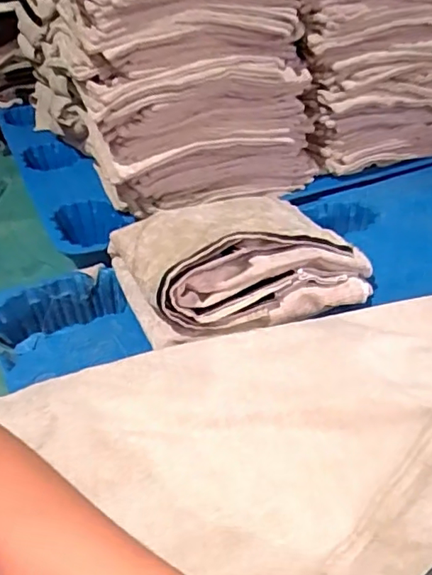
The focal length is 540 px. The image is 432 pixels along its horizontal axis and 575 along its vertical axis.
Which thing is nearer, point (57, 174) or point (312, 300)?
point (312, 300)

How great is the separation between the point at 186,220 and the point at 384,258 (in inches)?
13.30

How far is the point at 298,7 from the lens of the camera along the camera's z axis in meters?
1.074

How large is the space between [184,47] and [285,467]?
0.756 meters

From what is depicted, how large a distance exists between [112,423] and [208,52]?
707mm

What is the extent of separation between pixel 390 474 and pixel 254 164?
0.745m

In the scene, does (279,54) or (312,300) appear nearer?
(312,300)

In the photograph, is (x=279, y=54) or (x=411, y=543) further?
(x=279, y=54)

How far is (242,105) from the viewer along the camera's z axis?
3.465 feet

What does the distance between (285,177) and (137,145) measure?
1.075ft

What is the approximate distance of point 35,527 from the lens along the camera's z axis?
313 mm

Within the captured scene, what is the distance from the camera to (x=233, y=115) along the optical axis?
1057 mm

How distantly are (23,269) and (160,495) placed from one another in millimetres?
871

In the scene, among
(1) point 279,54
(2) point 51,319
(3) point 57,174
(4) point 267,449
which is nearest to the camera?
(4) point 267,449

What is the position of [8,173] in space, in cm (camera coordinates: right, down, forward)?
(-64.3, -34.7, 173.6)

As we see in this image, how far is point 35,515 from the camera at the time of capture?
315 mm

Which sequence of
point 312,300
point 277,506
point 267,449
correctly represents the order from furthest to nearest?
point 312,300 > point 267,449 > point 277,506

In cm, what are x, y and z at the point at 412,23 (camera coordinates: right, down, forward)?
(38.3, -50.9, 108.2)

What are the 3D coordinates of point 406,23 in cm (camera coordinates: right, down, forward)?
(37.0, -50.9, 108.2)

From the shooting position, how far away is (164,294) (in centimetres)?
70.0

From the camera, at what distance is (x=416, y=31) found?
3.556 feet

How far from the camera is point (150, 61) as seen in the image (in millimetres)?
968

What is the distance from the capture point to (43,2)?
127.7 centimetres
